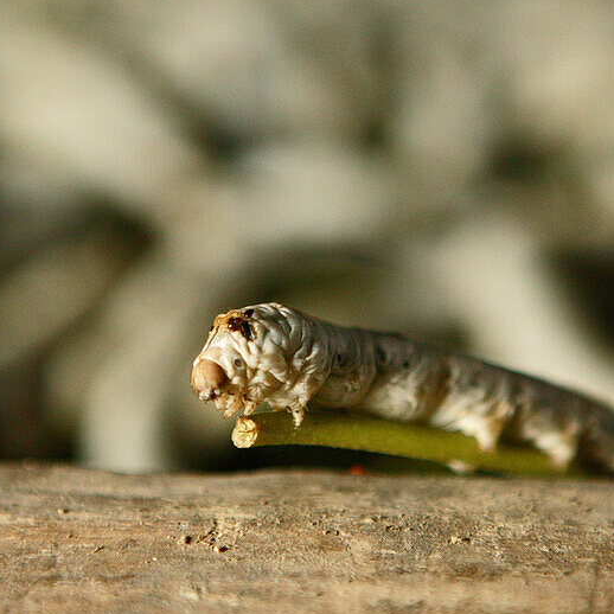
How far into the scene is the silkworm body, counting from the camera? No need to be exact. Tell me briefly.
The silkworm body appears at a camera distance of 9cm.
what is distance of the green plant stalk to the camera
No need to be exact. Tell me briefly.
The camera sees the green plant stalk at a depth of 9cm.
